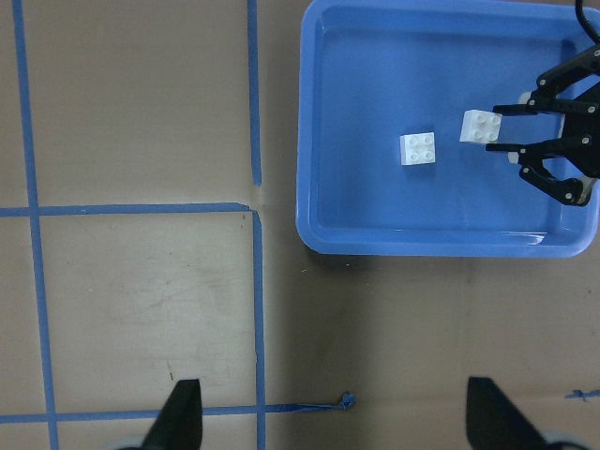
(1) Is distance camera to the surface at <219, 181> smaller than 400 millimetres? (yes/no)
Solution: no
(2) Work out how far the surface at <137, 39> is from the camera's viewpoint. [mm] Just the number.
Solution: 457
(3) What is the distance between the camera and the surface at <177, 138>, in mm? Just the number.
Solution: 472
